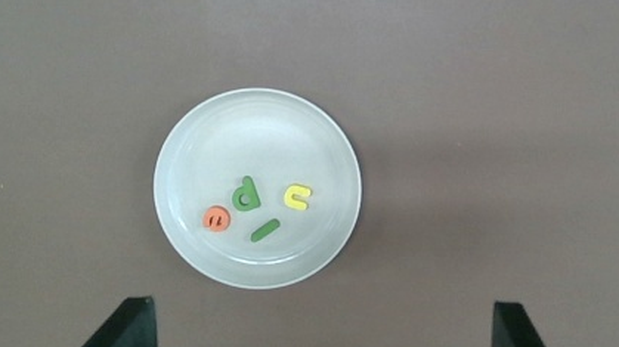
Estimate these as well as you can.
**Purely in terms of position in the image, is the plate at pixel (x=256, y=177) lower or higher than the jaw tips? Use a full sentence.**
In the image, the plate at pixel (x=256, y=177) appears higher than the jaw tips.

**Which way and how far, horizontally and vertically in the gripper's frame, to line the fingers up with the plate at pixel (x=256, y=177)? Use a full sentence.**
The sideways and vertical offset from the gripper's axis to the plate at pixel (x=256, y=177) is 9.5cm left and 5.9cm down.

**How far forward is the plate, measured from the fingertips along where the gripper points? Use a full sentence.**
The forward offset of the plate from the gripper's fingertips along the approach axis is 40.1cm.

